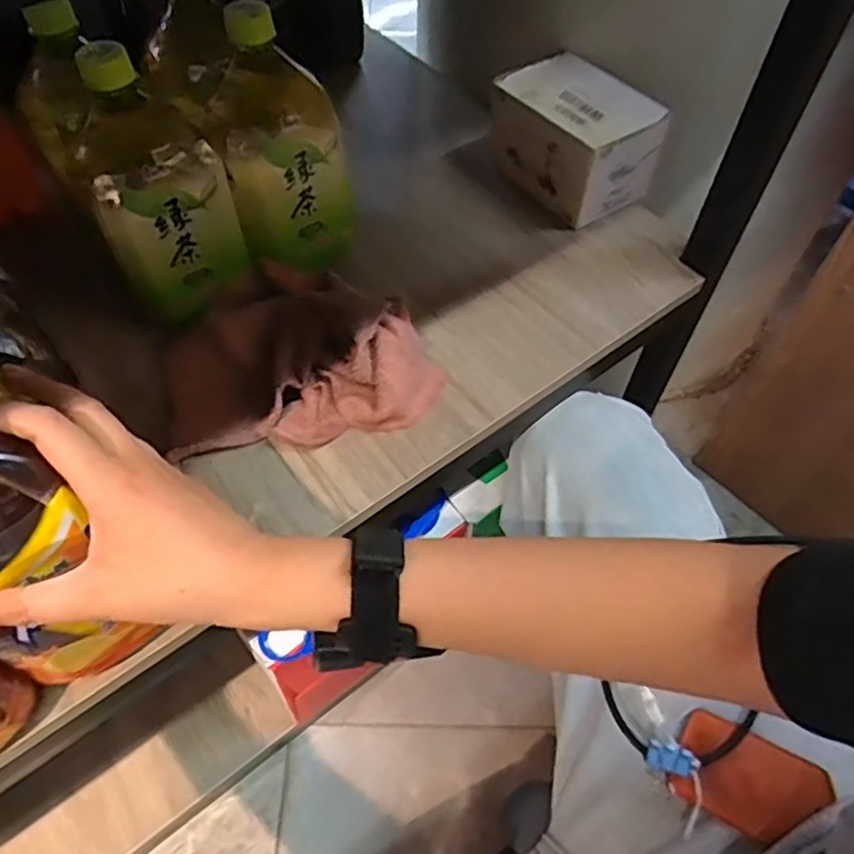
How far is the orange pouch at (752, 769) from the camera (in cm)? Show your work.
Edges: (681, 723), (832, 803)
Physical span ≈ 10.2 cm
Apparent span = sqrt((832 - 681)^2 + (803 - 723)^2) = 171 px
Focal length ≈ 670 px
Distance from the camera = focal length * physical span / apparent span = 670 * 10.2 / 171 = 40.0 cm
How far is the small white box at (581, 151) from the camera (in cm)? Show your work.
Edges: (492, 124), (669, 124)
Physical span ≈ 16.3 cm
Apparent span = 669 - 492 = 177 px
Distance from the camera = focal length * physical span / apparent span = 670 * 16.3 / 177 = 61.7 cm
